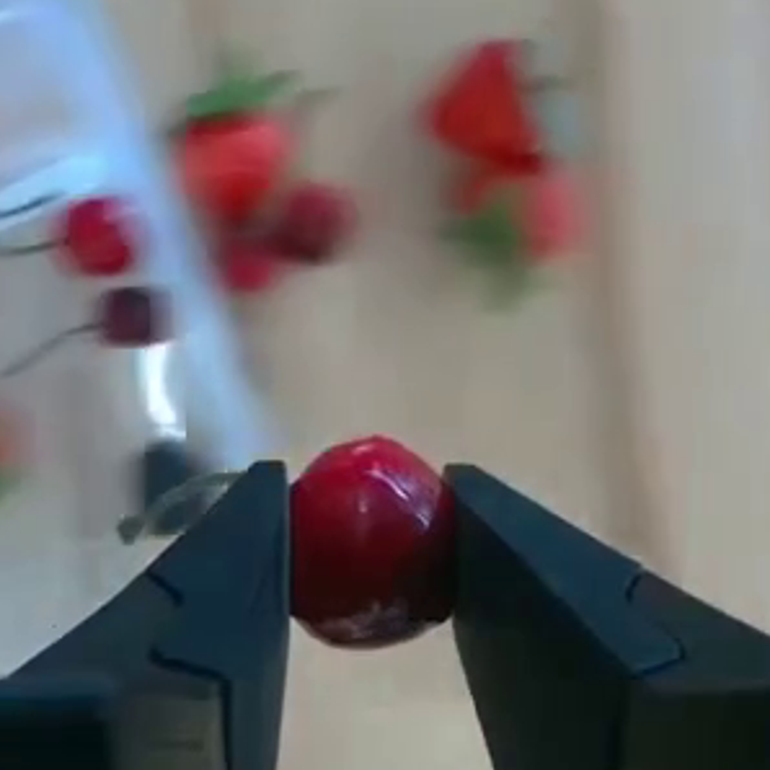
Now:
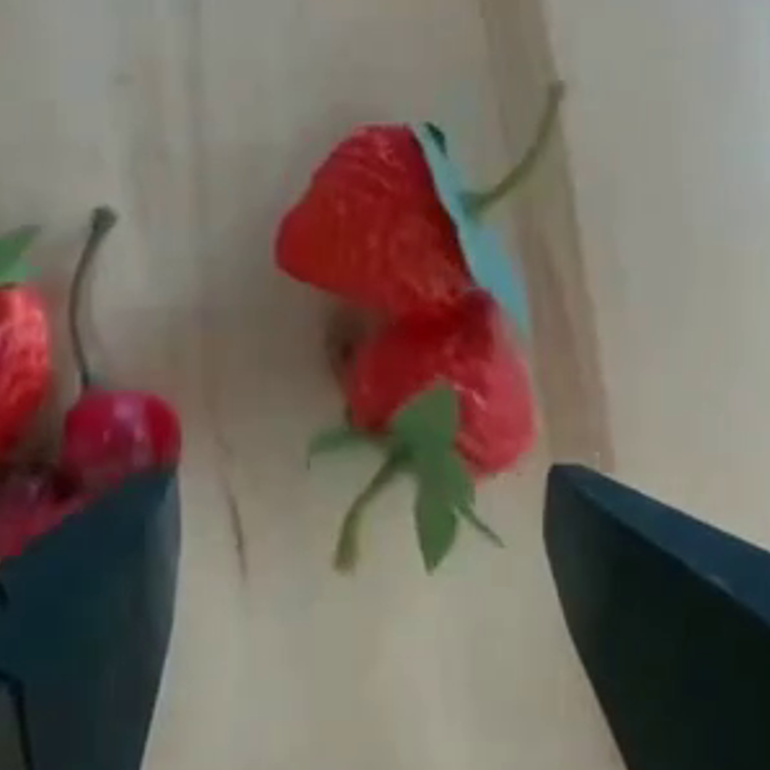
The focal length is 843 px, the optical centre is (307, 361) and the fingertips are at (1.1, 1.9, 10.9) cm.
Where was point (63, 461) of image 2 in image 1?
[290, 225]
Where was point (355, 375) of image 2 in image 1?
[467, 191]
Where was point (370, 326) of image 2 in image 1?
[481, 171]
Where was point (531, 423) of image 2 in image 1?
[575, 225]
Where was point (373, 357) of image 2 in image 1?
[478, 184]
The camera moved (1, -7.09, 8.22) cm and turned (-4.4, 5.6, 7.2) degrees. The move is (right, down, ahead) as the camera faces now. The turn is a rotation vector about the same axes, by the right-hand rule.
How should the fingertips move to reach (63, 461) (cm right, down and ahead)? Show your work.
Match in image 1: (290, 225)
Lens distortion: small
Without the rotation = (290, 225) rotated by (4.4, -5.6, -7.2) degrees = (185, 165)
Shift in y = 165 - 461 = -296 px
Pixels from centre = 165 - 361 = -196 px
Depth = (focal length * move down - pixels from centre * move ahead) / shift = (843 * (-7.09) - (-196) * 8.22) / (-296) = (-5976.87 - (-1611.12)) / (-296) = -4365.75 / (-296) = 14.7 cm
Right of the camera = (x - centre x) * depth / focal length = (63 - 307) * 14.7 / 843 = -4.3 cm
Down from the camera = (y - centre y) * depth / focal length = (461 - 361) * 14.7 / 843 = 1.7 cm
From the fingertips = (right, down, depth) - fingertips = (-4.3, 1.7, 14.7) - (1.1, 1.9, 10.9) = (-5.4, -0.2, 3.8) cm
Would the fingertips close on that exact spot? no
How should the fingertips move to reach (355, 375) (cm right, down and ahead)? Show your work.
Match in image 1: (467, 191)
Lens distortion: small
Without the rotation = (467, 191) rotated by (4.4, -5.6, -7.2) degrees = (359, 111)
Shift in y = 111 - 375 = -264 px
Pixels from centre = 111 - 361 = -250 px
Depth = (focal length * move down - pixels from centre * move ahead) / shift = (843 * (-7.09) - (-250) * 8.22) / (-264) = (-5976.87 - (-2055)) / (-264) = -3921.87 / (-264) = 14.9 cm
Right of the camera = (x - centre x) * depth / focal length = (355 - 307) * 14.9 / 843 = 0.8 cm
Down from the camera = (y - centre y) * depth / focal length = (375 - 361) * 14.9 / 843 = 0.2 cm
From the fingertips = (right, down, depth) - fingertips = (0.8, 0.2, 14.9) - (1.1, 1.9, 10.9) = (-0.3, -1.7, 4.0) cm
Would the fingertips close on that exact spot? no
